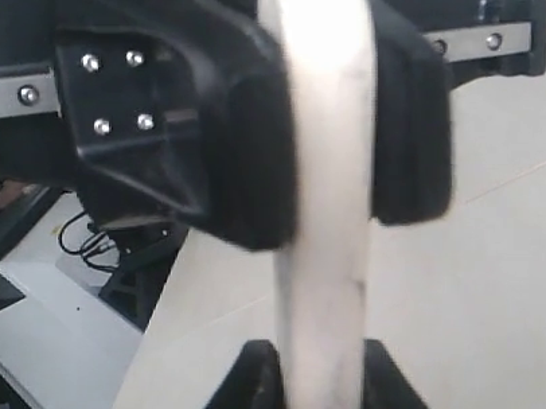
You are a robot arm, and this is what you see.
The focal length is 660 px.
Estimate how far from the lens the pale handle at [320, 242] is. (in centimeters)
8 cm
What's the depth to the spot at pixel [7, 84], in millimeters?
145 mm
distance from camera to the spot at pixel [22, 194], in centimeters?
157 cm
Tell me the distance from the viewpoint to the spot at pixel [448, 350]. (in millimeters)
519 mm
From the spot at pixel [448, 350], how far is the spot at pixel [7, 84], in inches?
18 in
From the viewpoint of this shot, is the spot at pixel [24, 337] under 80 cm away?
nope
